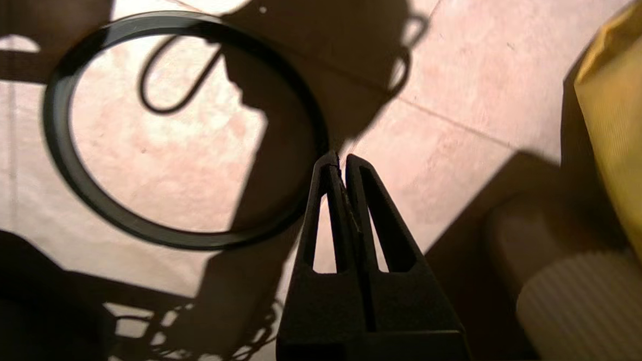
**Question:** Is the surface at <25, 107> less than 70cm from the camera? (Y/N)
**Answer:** Y

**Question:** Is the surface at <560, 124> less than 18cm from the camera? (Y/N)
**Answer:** N

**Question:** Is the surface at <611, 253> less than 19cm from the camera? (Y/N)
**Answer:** N

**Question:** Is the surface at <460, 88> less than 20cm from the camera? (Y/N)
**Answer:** N

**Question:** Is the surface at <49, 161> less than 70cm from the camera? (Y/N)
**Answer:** Y

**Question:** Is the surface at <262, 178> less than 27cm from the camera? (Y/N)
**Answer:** N

